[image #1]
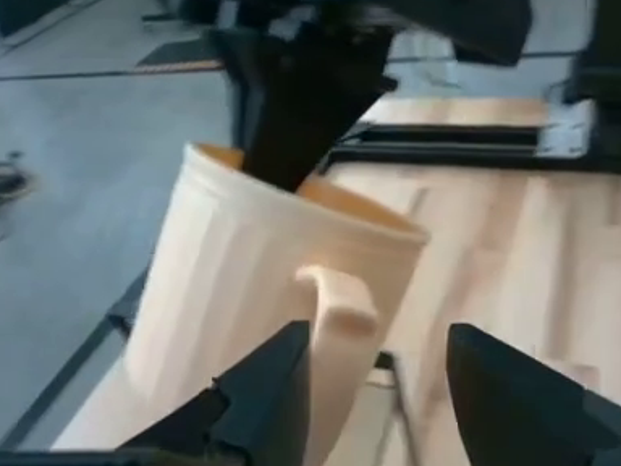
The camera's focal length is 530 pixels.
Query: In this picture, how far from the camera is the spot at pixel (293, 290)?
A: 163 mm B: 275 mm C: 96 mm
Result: A
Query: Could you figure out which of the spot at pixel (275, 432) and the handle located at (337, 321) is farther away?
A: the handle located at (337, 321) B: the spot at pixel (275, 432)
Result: A
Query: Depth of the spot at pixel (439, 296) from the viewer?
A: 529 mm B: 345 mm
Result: A
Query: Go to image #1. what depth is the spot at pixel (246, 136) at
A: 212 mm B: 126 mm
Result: A
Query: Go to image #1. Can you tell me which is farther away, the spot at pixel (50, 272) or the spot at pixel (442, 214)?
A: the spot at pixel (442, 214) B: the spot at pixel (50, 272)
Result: B
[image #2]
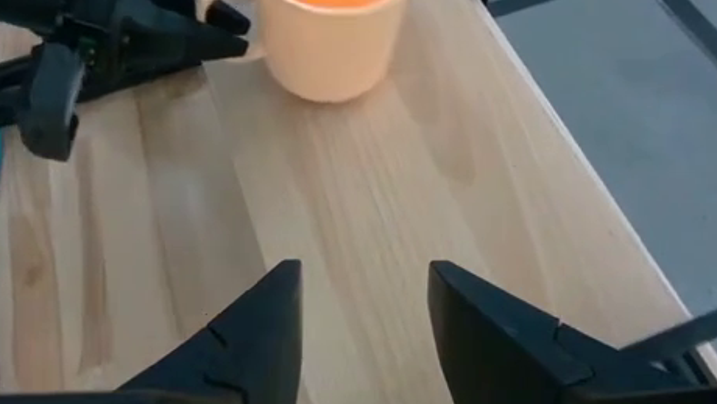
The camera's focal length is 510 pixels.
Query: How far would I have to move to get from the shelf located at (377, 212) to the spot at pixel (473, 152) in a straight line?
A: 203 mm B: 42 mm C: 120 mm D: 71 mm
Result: D
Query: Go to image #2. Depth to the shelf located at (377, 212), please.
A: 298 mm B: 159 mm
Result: A
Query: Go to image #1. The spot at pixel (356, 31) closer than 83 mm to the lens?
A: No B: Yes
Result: A
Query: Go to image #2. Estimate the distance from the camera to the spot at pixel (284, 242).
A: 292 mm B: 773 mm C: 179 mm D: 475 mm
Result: A
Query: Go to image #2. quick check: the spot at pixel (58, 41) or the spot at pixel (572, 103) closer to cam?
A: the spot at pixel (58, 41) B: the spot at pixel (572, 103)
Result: A
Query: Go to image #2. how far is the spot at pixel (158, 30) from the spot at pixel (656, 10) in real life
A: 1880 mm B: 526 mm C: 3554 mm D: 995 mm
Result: A
